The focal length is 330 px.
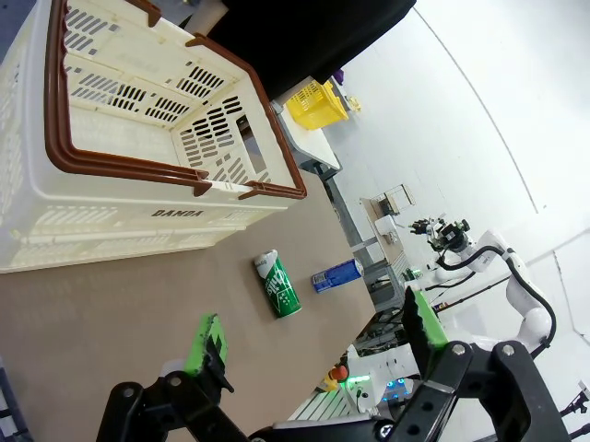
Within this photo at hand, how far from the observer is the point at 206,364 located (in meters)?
0.110

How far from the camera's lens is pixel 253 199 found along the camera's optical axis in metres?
0.397

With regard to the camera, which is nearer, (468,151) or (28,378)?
(28,378)

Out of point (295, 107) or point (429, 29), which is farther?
point (429, 29)

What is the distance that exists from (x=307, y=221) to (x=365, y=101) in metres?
4.091

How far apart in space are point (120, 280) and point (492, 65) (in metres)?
5.033

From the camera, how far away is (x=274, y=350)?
1.970 ft

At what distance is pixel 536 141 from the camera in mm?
3598

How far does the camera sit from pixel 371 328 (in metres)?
3.022

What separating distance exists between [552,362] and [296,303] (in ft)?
15.471

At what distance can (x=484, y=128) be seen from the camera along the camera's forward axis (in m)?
3.904

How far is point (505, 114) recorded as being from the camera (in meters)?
3.745

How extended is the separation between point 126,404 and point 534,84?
519.2 centimetres

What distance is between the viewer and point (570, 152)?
3375 mm

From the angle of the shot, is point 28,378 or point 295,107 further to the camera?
point 295,107

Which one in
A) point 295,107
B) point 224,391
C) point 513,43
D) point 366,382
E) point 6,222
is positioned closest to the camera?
point 6,222

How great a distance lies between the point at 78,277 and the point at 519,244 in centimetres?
479.2

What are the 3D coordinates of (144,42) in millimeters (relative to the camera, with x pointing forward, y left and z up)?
(359, 197, 240)

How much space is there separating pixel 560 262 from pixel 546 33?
3.302m

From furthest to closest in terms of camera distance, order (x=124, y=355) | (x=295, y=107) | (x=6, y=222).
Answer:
(x=295, y=107), (x=124, y=355), (x=6, y=222)

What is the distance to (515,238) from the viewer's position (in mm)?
3846

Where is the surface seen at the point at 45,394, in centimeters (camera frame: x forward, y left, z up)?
(23.2, 24.6, -16.5)

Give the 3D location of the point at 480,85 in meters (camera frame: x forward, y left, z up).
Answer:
(3.837, -2.555, 1.957)
